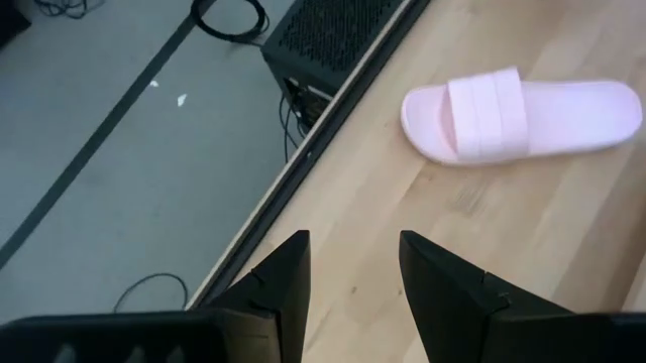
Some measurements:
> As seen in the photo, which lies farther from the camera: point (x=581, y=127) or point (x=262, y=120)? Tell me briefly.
Point (x=262, y=120).
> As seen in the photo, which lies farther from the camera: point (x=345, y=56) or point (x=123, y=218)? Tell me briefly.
Point (x=123, y=218).
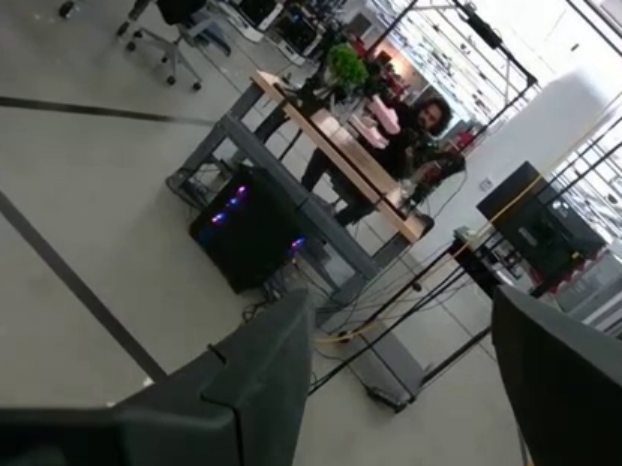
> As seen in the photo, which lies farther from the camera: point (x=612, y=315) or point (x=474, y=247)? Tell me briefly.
Point (x=612, y=315).
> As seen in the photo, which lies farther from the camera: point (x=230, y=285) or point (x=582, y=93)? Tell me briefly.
Point (x=582, y=93).
